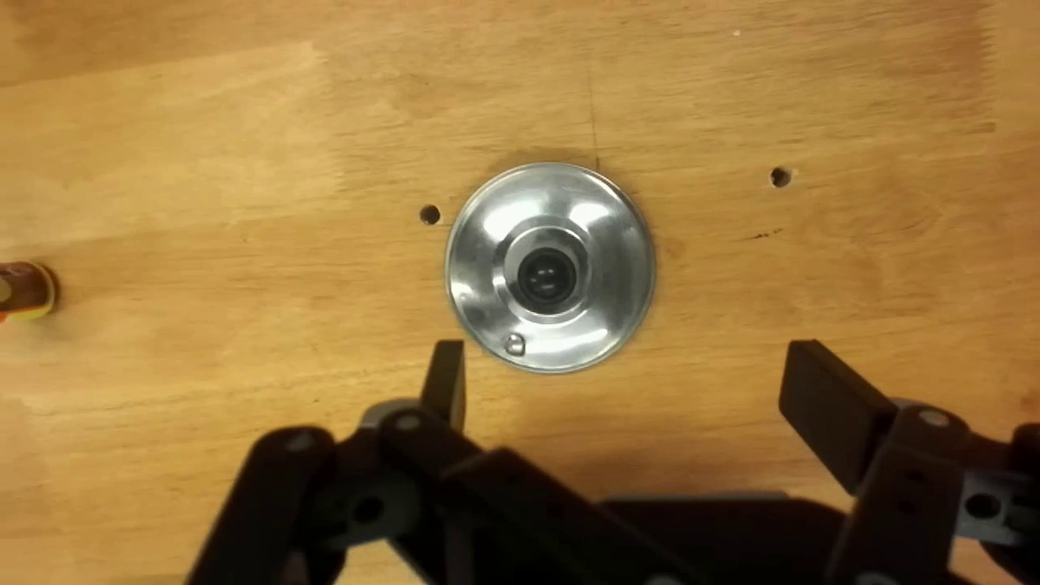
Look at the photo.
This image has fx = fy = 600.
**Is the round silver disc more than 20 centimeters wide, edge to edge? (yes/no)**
No

